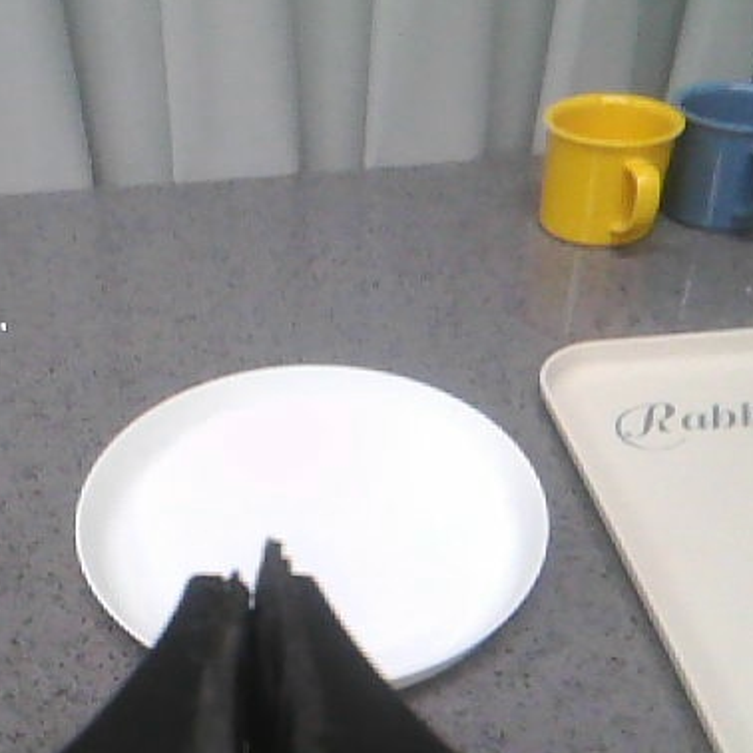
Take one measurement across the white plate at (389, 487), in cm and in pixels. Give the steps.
True span: about 18.6 cm
Edge pixels: (88, 479), (544, 553)
Span in the image = sqrt((544 - 88)^2 + (553 - 479)^2) = 462 px
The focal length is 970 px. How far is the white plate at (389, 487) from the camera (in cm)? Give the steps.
Depth = focal length * true span / span in the image = 970 * 18.6 / 462 = 39.1 cm
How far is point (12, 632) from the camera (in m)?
0.373
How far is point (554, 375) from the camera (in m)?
0.469
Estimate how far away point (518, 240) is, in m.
0.595
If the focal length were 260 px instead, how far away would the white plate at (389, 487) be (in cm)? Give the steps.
Depth = focal length * true span / span in the image = 260 * 18.6 / 462 = 10.5 cm
